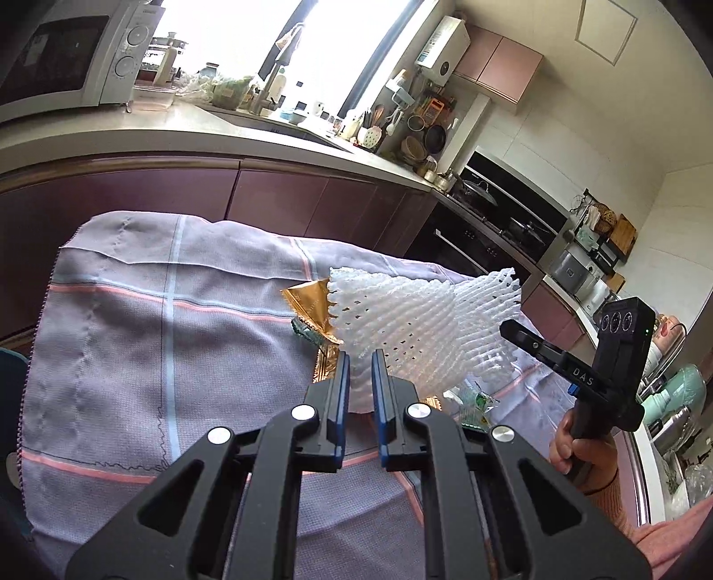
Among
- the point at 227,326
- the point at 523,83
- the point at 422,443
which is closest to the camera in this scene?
the point at 422,443

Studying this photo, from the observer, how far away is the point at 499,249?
1.573 m

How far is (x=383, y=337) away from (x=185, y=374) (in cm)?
14.8

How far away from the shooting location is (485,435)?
2.66 inches

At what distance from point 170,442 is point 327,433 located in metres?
0.130

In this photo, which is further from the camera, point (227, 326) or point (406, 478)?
point (227, 326)

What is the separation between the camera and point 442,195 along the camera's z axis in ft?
5.333

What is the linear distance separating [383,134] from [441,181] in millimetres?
573

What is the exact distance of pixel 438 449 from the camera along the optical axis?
2.39 inches

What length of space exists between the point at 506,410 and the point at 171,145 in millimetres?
688

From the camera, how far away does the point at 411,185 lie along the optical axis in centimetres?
136.3

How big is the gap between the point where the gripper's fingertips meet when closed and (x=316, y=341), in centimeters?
13.2

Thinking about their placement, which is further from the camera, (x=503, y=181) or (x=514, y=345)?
(x=503, y=181)

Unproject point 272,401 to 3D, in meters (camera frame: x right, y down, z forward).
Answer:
(-0.067, 0.086, 0.190)

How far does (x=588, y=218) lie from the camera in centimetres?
153.9

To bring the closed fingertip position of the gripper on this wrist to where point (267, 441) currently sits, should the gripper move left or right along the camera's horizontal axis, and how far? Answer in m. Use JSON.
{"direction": "left", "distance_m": 0.024}

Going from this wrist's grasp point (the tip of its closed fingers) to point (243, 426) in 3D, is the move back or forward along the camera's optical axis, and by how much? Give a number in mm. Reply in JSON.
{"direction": "forward", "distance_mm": 30}

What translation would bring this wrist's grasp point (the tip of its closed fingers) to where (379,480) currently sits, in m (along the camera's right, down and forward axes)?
(0.016, 0.113, 0.042)

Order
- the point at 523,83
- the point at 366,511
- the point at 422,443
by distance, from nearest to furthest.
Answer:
the point at 422,443
the point at 366,511
the point at 523,83

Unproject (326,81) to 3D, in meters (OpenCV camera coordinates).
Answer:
(-0.195, -1.218, 1.275)

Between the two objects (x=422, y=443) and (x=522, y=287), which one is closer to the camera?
(x=422, y=443)

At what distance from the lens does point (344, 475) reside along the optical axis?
0.542 ft

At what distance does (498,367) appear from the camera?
0.678 feet

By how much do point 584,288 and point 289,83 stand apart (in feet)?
7.364

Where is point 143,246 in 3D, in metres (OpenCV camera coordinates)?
(-0.224, -0.044, 0.217)

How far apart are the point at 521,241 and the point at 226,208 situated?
168.7 cm

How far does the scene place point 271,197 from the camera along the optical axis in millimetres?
669
